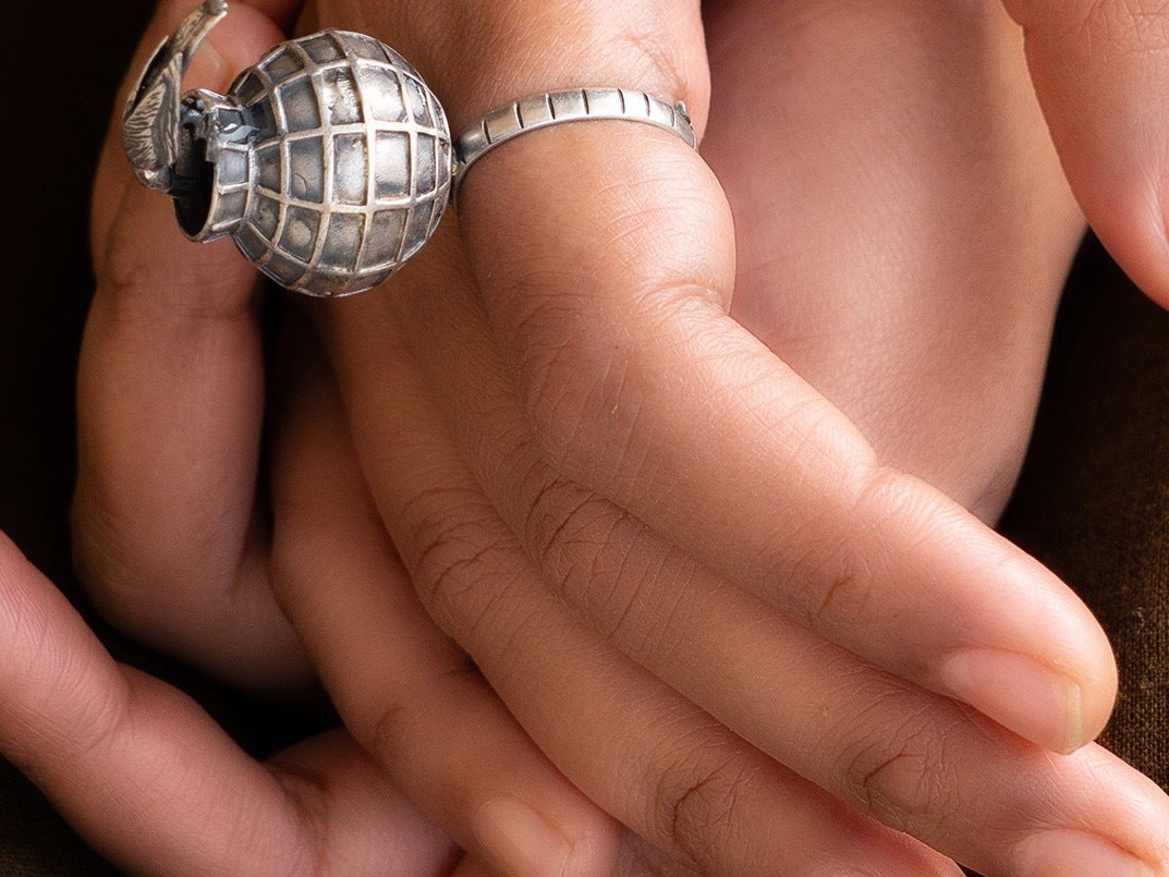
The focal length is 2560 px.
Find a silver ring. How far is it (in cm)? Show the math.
Pixel: (325, 151)
Endpoints: (126, 151), (694, 144)
Size in the image = sqrt((694 - 126)^2 + (151 - 144)^2) = 568 px
Actual size: about 4.1 cm
Depth = focal length * actual size / size in the image = 2560 * 4.1 / 568 = 18.5 cm
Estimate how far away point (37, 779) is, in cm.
22.0
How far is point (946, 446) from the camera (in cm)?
22.2
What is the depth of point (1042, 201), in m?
0.228
